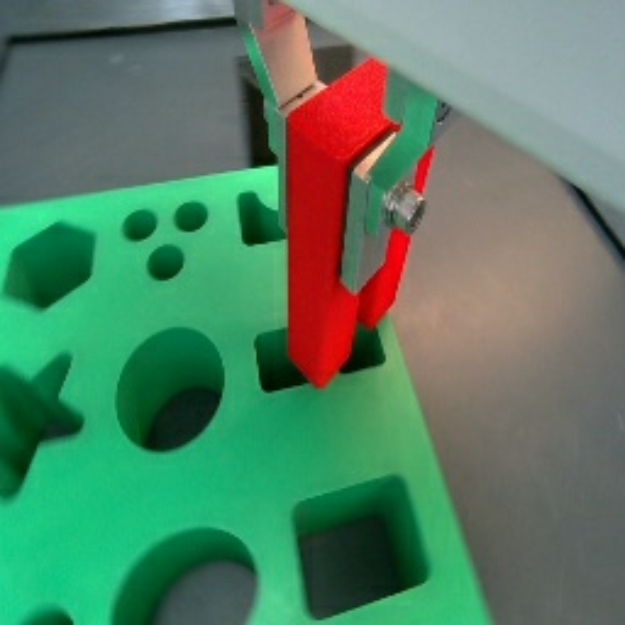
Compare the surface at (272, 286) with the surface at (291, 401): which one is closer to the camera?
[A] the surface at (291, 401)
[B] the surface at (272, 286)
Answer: A
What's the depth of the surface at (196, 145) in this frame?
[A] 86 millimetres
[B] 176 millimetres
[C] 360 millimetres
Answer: C
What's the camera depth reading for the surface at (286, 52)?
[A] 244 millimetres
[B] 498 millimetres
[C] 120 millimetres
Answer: C
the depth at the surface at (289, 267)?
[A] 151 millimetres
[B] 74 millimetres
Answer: A
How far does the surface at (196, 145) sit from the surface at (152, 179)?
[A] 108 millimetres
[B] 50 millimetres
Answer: B
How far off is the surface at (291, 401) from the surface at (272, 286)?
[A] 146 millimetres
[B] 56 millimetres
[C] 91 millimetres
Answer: B
